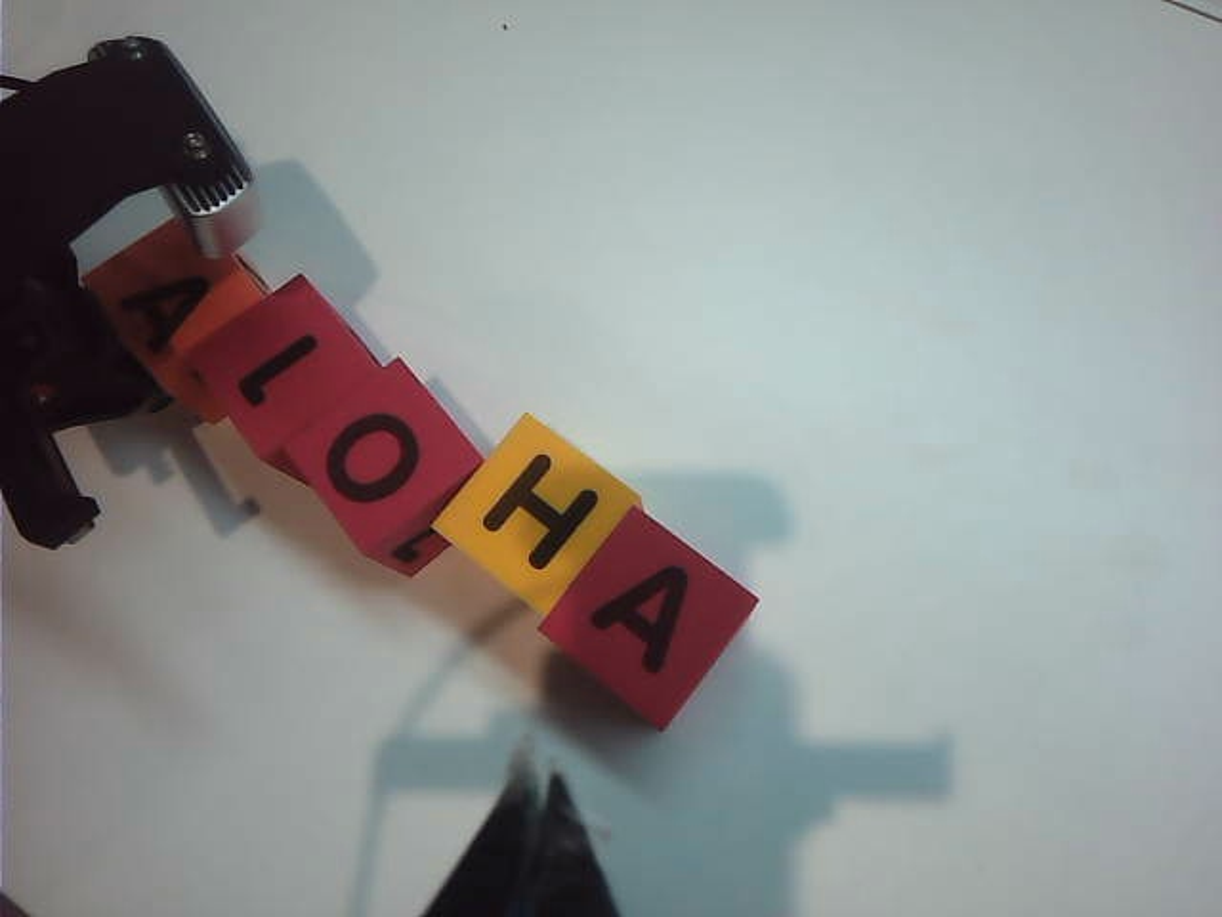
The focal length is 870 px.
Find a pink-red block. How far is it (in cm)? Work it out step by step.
Pixel: (652, 612)
Edges: (586, 568), (711, 666)
Size in pixels = √((711 − 586)² + (666 − 568)²) = 159 px
Physical size ≈ 4.9 cm
Depth = focal length × physical size ÷ size in pixels = 870 × 4.9 ÷ 159 = 26.8 cm
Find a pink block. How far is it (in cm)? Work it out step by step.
Pixel: (384, 457)
Edges: (337, 517), (456, 424)
Size in pixels = √((456 − 337)² + (517 − 424)²) = 151 px
Physical size ≈ 4.9 cm
Depth = focal length × physical size ÷ size in pixels = 870 × 4.9 ÷ 151 = 28.2 cm
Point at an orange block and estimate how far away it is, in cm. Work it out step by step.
Pixel: (167, 295)
Edges: (140, 359), (245, 264)
Size in pixels = √((245 − 140)² + (359 − 264)²) = 142 px
Physical size ≈ 5.0 cm
Depth = focal length × physical size ÷ size in pixels = 870 × 5.0 ÷ 142 = 30.6 cm
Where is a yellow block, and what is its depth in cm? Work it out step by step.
Pixel: (541, 505)
Edges: (490, 571), (583, 454)
Size in pixels = √((583 − 490)² + (571 − 454)²) = 149 px
Physical size ≈ 4.8 cm
Depth = focal length × physical size ÷ size in pixels = 870 × 4.8 ÷ 149 = 28.0 cm
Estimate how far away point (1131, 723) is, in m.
0.299
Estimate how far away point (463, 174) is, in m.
0.381
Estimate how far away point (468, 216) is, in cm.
37.5
